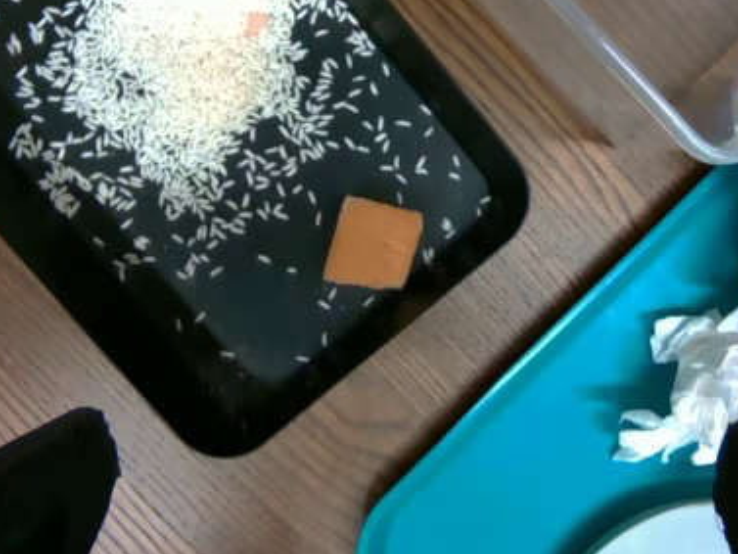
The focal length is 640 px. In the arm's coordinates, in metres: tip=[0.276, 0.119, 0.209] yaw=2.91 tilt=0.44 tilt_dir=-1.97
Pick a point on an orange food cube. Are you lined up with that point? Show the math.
Orange food cube: pixel (378, 228)
Where the gripper would land: (380, 282)
Gap right in the picture ≈ -0.001 m
Gap up in the picture ≈ 0.025 m
Picture right, in the arm's axes = (cos(yaw), sin(yaw)) = (cos(2.91), sin(2.91)) = (-0.973, 0.230)
Picture up, in the arm's axes = (-sin(yaw), cos(yaw)) = (-0.230, -0.973)
Move = gap right × picture right + gap up × picture up = -0.001 × (-0.973, 0.230) + 0.025 × (-0.230, -0.973) = (-0.005, -0.025) m
Goal = tip + move = (0.276, 0.119) + (-0.005, -0.025) = (0.271, 0.094) m
Distance to move = √((-0.005)² + (-0.025)²) = 0.025 m
Lined up (within 0.02 m)? 0.025 ≥ 0.02, so no
